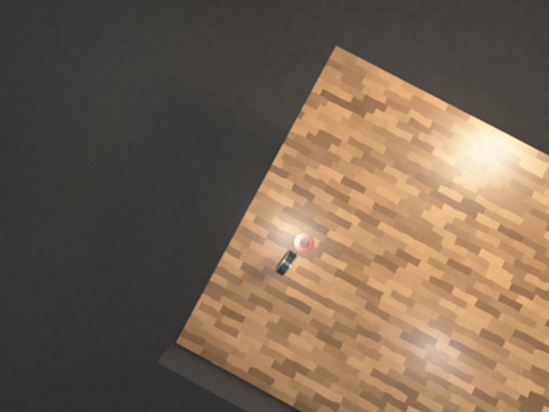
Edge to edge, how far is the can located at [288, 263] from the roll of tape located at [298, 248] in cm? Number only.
1.7
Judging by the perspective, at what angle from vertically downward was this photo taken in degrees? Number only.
3
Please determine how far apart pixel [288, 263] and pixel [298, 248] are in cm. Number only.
8.6
